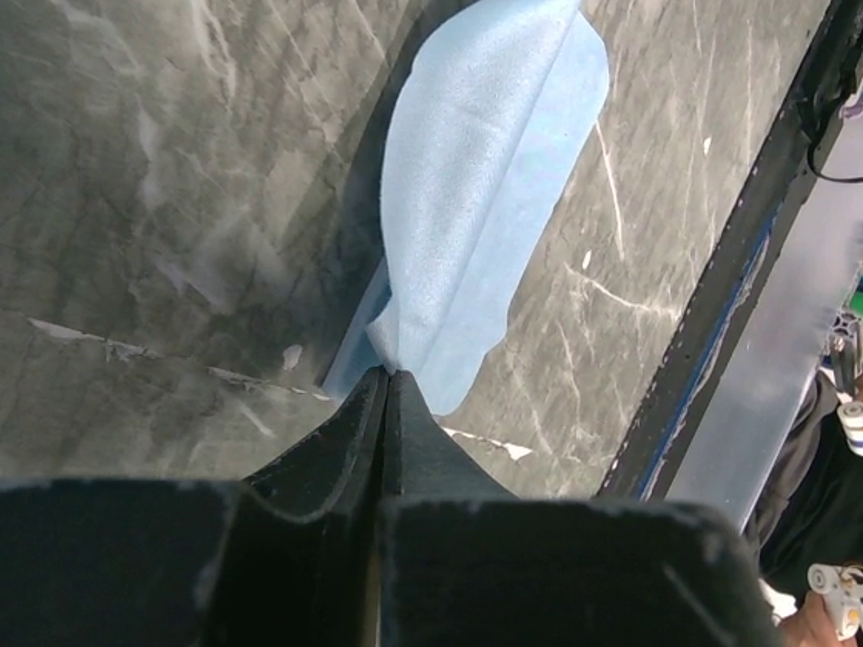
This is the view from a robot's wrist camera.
- the light-blue cloth near 504,91 left/right of gripper: right
- the light-blue cloth near 504,91 depth along approach from fingertips: 6.2 centimetres
